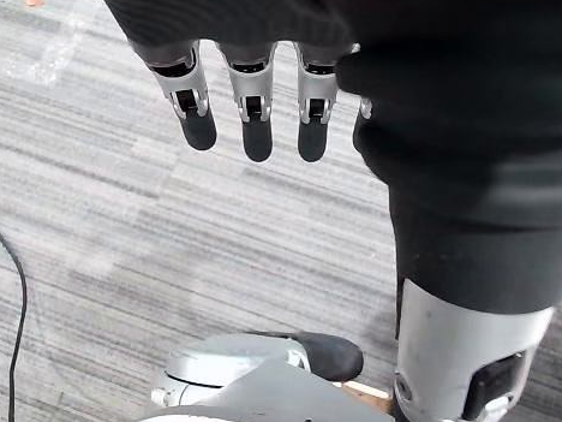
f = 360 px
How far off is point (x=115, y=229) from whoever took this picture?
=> 59.8 cm.
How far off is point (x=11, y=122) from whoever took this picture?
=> 68.1 cm.
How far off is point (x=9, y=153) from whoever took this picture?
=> 65.8 cm.
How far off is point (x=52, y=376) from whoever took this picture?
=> 52.4 cm.
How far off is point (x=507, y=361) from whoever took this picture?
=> 6.9 cm.
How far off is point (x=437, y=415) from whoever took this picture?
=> 8.0 cm.
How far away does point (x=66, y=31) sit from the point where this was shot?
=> 74.7 cm.
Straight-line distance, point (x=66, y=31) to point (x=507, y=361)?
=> 89.6 cm.
